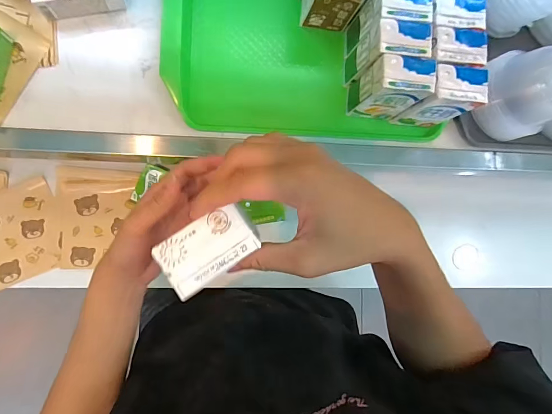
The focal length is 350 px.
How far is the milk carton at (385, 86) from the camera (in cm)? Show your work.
Opposite edges: (348, 86), (435, 86)
Physical span ≈ 11.1 cm
Span in pixels = 435 − 348 = 87 px
Distance from the camera = focal length × physical span ÷ span in pixels = 350 × 11.1 ÷ 87 = 44.7 cm
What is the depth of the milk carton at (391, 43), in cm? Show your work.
Opposite edges: (344, 59), (432, 29)
Physical span ≈ 12.0 cm
Span in pixels = √((432 − 344)² + (59 − 29)²) = 93 px
Distance from the camera = focal length × physical span ÷ span in pixels = 350 × 12.0 ÷ 93 = 45.2 cm
